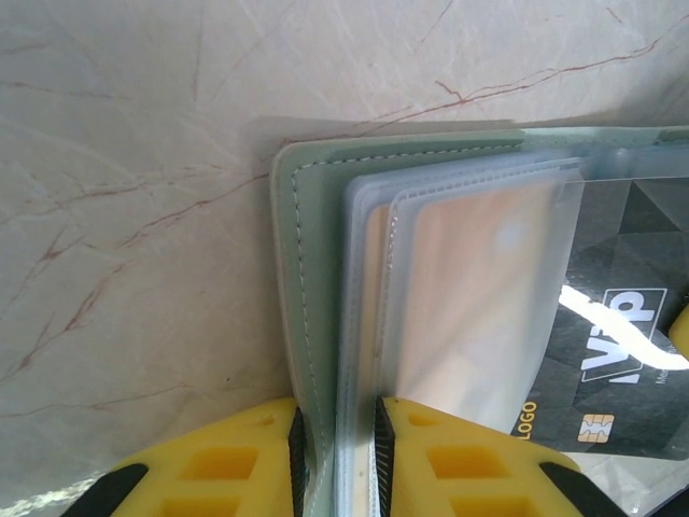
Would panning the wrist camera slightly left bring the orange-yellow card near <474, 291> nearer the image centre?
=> No.
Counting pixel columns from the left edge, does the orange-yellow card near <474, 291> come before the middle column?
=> No.
